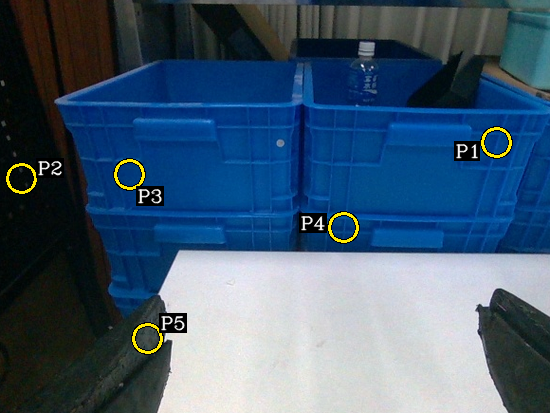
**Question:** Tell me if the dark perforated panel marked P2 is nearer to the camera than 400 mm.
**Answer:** No.

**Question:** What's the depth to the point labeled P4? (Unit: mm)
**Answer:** About 560 mm.

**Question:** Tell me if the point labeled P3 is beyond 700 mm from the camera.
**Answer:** No.

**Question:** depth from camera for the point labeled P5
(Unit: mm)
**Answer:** About 86 mm.

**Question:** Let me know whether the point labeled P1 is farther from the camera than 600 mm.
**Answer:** No.

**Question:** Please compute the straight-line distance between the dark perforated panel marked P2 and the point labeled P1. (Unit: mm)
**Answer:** About 890 mm.

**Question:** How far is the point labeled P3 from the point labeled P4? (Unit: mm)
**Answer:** About 309 mm.

